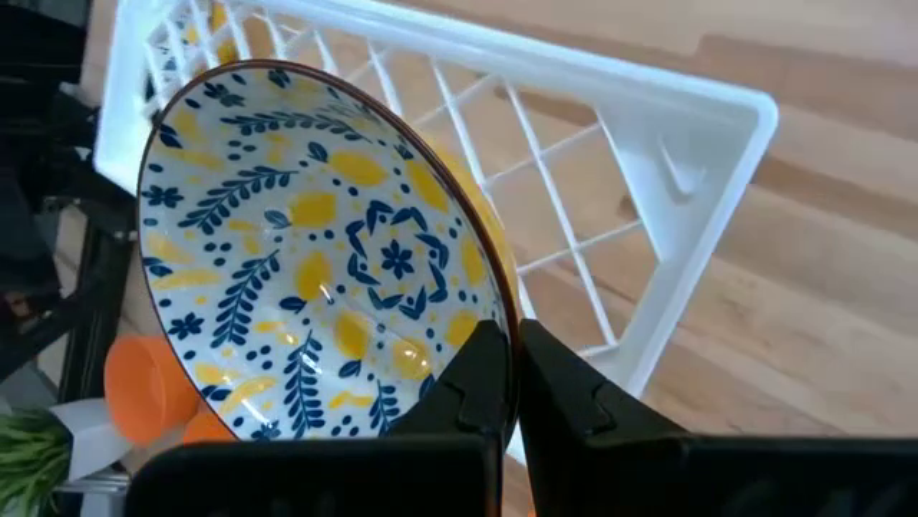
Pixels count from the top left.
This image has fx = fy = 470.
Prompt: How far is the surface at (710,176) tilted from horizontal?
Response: 28°

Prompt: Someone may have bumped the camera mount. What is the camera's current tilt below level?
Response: 61°

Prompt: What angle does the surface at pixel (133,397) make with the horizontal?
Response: 12°

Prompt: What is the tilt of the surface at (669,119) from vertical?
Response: 56°

